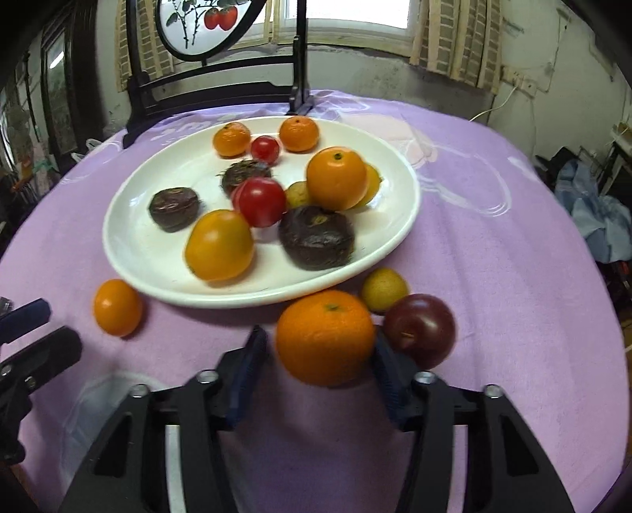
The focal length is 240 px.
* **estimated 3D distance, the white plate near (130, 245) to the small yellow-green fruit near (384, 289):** 0.173 meters.
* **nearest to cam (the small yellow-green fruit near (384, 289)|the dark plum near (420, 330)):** The dark plum.
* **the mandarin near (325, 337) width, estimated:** 0.044 meters.
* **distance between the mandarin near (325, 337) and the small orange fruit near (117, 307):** 0.116 meters.
